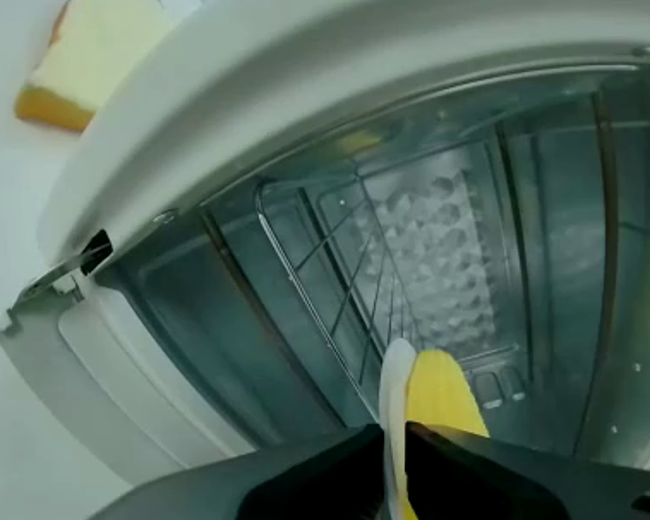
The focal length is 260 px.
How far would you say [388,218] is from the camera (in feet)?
0.941

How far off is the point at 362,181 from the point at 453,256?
134 mm

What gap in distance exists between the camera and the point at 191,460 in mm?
112

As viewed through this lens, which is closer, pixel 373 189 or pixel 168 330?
pixel 168 330

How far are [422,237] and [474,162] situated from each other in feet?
0.327

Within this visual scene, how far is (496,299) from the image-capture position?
270 mm

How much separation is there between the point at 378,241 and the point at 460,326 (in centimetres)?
16.2

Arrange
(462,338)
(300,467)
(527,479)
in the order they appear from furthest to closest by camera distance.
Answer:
(462,338) > (300,467) > (527,479)

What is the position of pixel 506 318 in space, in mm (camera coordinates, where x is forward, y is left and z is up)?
(270, -229, -71)

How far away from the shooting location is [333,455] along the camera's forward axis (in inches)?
2.68

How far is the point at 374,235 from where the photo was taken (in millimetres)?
298

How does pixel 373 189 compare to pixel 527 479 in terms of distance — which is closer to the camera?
pixel 527 479

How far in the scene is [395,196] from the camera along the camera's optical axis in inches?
10.78

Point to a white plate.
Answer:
(393, 392)

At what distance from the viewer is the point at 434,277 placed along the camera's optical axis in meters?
0.294

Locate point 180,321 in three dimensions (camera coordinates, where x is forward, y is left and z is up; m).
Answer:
(0.121, 0.071, -0.028)

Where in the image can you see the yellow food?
(441, 395)

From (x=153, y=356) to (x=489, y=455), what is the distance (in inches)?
5.30

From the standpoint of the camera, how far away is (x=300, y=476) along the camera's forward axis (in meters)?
0.058
